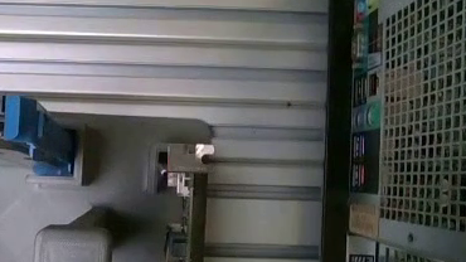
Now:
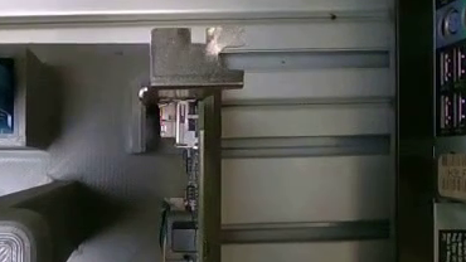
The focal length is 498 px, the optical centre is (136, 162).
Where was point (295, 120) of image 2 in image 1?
[259, 173]
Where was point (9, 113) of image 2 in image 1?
[70, 164]
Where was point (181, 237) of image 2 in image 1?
[178, 248]
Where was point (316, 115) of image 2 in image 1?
[273, 171]
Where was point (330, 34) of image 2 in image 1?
[286, 116]
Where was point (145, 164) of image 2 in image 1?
[155, 199]
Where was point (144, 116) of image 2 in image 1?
[156, 167]
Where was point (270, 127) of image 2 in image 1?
[241, 178]
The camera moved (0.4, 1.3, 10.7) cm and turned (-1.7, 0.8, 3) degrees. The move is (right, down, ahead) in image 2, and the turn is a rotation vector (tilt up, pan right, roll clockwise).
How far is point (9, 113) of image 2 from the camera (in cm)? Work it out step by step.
Same point in image 1: (70, 164)
Lens distortion: small
Without the rotation = (70, 164) rotated by (1.7, -0.8, -3) degrees = (63, 153)
Parallax in x = 63 - 9 = 54 px
Pixels from centre = 63 - 136 = -73 px
Depth = (focal length × move right - pixels from centre × move ahead) / parallax = (498 × 0.4 - (-73) × 10.7) / 54 = (199.2 - (-781.1)) / 54 = 980.3 / 54 = 18.2 cm
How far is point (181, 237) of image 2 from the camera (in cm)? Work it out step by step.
Same point in image 1: (178, 248)
Lens distortion: small
Without the rotation = (178, 248) rotated by (1.7, -0.8, -3) degrees = (175, 231)
Parallax in x = 175 - 181 = -6 px, too small to triangulate
Depth by eye ≈ 14.1 cm
